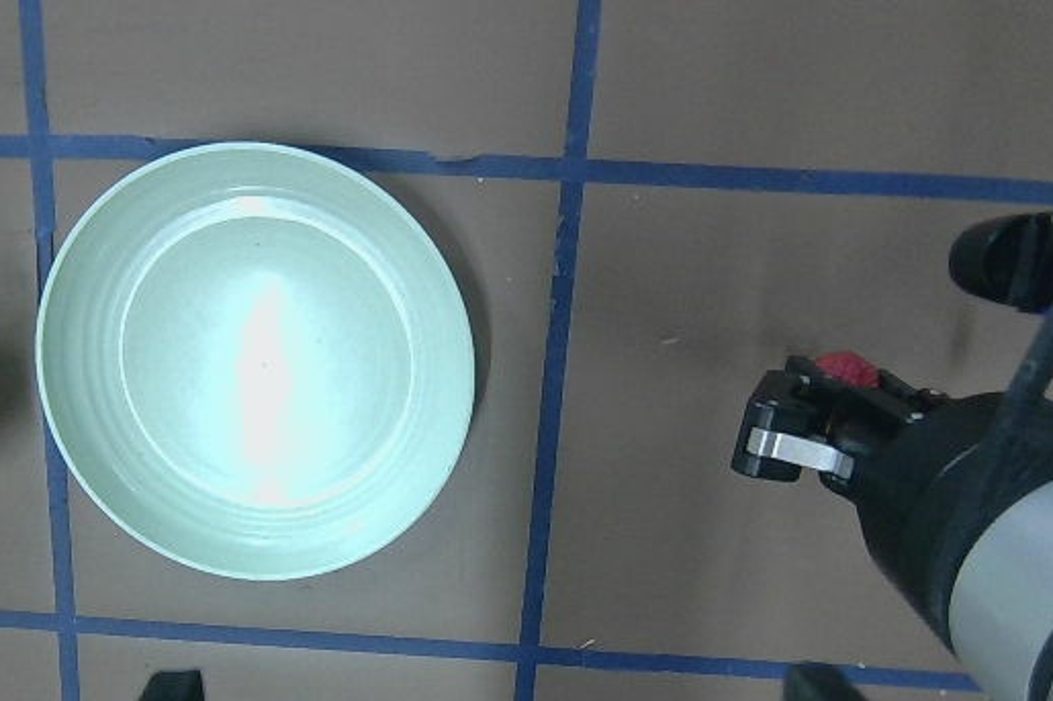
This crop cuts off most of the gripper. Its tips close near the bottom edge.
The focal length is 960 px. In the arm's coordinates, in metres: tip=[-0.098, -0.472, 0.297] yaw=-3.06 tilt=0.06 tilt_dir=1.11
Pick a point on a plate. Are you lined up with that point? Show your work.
Plate: pixel (254, 350)
Spot straight below the gripper: (482, 371)
Gap right in the image ≈ -0.106 m
Gap up in the image ≈ 0.012 m
Image right, in the arm's axes = (cos(yaw), sin(yaw)) = (cos(-3.06), sin(-3.06)) = (-0.997, -0.082)
Image up, in the arm's axes = (-sin(yaw), cos(yaw)) = (0.082, -0.997)
Move = gap right × image right + gap up × image up = -0.106 × (-0.997, -0.082) + 0.012 × (0.082, -0.997) = (0.107, -0.003) m
New position = tip + move = (-0.098, -0.472) + (0.107, -0.003) = (0.009, -0.475) m
Distance to move = √(0.107² + (-0.003)²) = 0.107 m
Lined up (within 0.02 m)? 0.107 ≥ 0.02, so no
